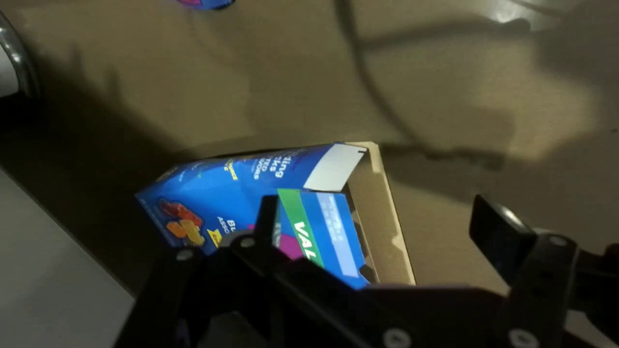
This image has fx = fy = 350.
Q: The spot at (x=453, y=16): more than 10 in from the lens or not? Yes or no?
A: No
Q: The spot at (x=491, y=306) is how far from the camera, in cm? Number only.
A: 8.9
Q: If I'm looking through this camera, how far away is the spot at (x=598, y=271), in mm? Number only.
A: 110
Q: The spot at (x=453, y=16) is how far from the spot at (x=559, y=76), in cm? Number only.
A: 6.1
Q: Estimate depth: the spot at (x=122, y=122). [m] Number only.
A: 0.475
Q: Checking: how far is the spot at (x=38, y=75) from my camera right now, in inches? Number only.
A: 22.6
